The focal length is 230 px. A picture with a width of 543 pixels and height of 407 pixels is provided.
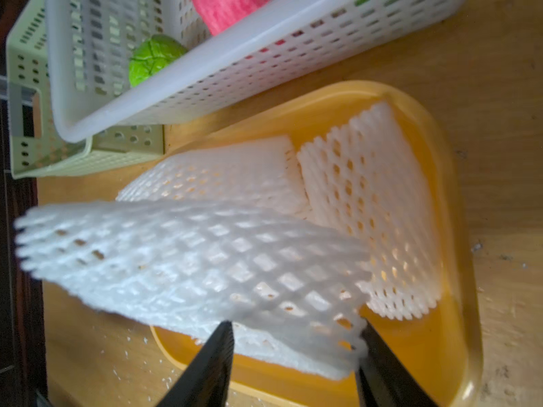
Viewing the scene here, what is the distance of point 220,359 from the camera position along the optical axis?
81 millimetres

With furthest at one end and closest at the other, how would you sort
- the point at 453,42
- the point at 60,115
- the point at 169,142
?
the point at 169,142 > the point at 60,115 > the point at 453,42

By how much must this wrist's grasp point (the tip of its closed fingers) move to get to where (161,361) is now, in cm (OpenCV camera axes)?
(-16.1, 15.7, 23.7)

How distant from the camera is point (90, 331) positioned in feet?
1.522

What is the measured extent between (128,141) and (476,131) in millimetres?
320

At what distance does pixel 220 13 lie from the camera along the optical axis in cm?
15.2

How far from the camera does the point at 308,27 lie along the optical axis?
4.31 inches

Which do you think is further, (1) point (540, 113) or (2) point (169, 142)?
(2) point (169, 142)

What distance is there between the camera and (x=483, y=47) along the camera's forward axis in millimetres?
125

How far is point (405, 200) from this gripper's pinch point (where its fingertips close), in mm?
73

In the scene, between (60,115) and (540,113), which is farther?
(60,115)

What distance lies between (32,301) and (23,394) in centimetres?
21.6

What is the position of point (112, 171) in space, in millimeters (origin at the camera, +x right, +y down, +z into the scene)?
(-258, -48, 392)

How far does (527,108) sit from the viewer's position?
11.6cm

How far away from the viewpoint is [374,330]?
0.081m

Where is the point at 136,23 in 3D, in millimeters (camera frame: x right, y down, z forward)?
(-145, -181, 256)

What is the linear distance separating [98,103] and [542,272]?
356 mm

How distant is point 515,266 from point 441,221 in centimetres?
7.7

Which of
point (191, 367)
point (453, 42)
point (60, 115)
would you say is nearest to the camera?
point (191, 367)

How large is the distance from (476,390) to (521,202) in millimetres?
98

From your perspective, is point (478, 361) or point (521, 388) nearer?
point (478, 361)

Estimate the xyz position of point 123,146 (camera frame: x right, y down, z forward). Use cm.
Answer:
(-16.4, -6.0, 26.7)

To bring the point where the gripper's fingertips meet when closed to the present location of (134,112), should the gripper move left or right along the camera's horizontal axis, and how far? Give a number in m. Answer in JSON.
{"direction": "left", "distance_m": 0.092}

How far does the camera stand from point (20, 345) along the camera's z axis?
64.4 centimetres

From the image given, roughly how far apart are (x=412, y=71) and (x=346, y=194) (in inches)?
4.20

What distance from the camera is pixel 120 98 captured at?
0.492ft

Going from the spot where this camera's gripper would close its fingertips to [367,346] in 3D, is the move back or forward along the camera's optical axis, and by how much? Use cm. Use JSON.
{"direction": "back", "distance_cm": 1.7}
